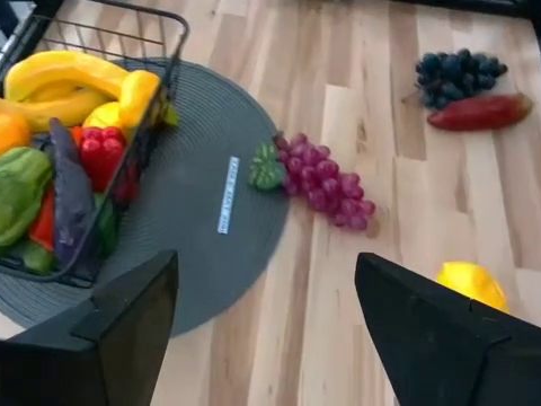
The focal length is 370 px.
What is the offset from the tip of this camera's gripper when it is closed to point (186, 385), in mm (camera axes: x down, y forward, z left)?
(146, 214, 78)

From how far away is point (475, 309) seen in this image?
0.074 m

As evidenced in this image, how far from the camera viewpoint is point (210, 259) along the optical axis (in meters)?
0.377

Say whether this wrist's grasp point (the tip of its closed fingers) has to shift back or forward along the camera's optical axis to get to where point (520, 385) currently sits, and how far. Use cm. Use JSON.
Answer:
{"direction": "back", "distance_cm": 5.4}

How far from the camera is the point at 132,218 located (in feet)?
1.272

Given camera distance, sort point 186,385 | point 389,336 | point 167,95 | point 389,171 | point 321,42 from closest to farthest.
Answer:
point 389,336, point 186,385, point 167,95, point 389,171, point 321,42

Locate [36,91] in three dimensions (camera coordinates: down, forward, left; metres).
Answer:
(-0.122, 0.380, 0.257)

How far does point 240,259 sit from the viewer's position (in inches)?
15.01

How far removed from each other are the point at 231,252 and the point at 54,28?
1.397 feet

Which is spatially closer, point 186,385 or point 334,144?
point 186,385

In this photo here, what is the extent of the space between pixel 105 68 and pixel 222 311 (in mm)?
297

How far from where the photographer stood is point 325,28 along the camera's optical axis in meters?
0.560

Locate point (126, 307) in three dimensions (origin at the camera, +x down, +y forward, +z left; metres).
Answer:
(0.020, 0.067, 0.027)

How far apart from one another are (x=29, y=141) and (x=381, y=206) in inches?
14.94

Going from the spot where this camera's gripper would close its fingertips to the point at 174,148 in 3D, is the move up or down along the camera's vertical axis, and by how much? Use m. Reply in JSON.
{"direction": "up", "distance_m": 0.086}

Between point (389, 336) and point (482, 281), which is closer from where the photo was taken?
point (389, 336)

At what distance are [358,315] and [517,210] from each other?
0.237m

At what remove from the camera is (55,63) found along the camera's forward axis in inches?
15.00

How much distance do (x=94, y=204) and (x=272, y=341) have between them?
0.683 ft

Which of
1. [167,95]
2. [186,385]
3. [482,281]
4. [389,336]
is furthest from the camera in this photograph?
[167,95]

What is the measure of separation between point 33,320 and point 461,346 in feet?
1.247

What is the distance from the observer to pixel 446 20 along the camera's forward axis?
0.593m

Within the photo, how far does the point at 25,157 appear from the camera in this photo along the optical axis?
0.298m

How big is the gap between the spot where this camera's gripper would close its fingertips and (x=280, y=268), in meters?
0.278

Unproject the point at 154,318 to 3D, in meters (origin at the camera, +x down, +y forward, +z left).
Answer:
(0.026, 0.081, 0.027)

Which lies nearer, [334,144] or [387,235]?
[387,235]

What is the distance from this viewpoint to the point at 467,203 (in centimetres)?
44.4
